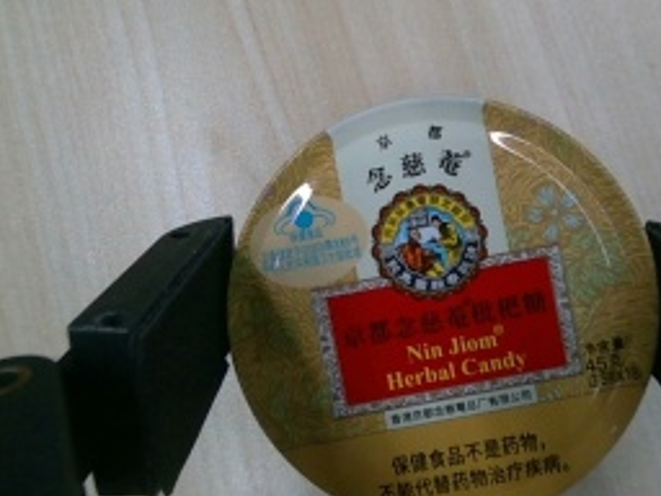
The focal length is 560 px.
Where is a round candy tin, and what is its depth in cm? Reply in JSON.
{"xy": [442, 324], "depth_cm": 7.8}
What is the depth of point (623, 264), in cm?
7.8
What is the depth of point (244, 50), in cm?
13.5
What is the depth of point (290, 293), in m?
0.079
